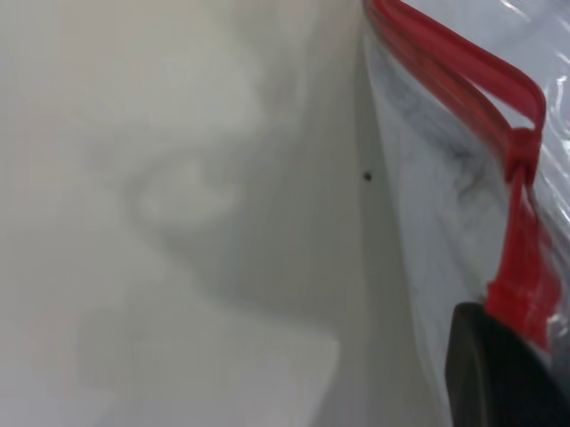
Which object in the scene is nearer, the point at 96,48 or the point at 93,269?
the point at 93,269

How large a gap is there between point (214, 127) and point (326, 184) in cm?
6.1

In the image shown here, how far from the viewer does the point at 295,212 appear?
9.44 inches

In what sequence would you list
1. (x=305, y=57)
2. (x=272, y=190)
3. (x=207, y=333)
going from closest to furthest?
(x=207, y=333) → (x=272, y=190) → (x=305, y=57)

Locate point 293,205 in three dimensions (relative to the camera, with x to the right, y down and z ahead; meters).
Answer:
(0.001, -0.007, 0.241)

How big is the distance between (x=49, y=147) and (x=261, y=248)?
4.28 inches

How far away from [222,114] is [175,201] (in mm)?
51

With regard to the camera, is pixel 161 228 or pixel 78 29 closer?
pixel 161 228

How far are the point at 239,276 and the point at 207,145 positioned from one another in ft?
0.220

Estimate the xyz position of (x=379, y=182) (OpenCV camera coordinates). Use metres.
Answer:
(0.041, -0.017, 0.249)

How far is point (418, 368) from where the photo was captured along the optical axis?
213 mm

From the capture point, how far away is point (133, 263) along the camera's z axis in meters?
0.226

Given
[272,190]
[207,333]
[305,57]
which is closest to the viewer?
[207,333]

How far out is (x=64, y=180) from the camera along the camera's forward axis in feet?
0.796

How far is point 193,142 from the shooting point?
25.4cm

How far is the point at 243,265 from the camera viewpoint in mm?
228

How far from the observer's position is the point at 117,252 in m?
0.228

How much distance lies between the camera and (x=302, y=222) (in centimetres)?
23.8

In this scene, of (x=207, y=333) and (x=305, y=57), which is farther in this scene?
(x=305, y=57)

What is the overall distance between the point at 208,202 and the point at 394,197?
84 millimetres

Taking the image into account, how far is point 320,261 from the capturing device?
0.229 m

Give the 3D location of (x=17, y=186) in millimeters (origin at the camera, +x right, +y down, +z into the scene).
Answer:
(-119, -15, 240)

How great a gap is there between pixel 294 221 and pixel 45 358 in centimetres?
11.1
